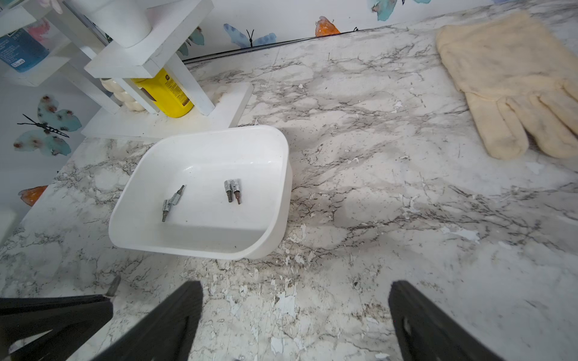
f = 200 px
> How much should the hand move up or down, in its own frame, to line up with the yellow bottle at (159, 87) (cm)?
6.4 cm up
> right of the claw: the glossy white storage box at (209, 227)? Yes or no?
no
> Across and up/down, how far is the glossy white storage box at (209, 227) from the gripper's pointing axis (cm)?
12.0 cm left; 10.5 cm down
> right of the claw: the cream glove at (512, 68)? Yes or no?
yes
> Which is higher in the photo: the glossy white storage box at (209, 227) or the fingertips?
the glossy white storage box at (209, 227)
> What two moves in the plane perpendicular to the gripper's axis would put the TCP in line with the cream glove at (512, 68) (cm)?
29.4 cm right; 9.1 cm up
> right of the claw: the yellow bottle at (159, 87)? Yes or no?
no
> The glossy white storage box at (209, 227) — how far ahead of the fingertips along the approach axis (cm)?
about 17.3 cm
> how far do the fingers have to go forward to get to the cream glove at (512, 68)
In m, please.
about 0.242 m
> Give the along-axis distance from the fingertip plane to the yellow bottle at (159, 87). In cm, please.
about 32.6 cm
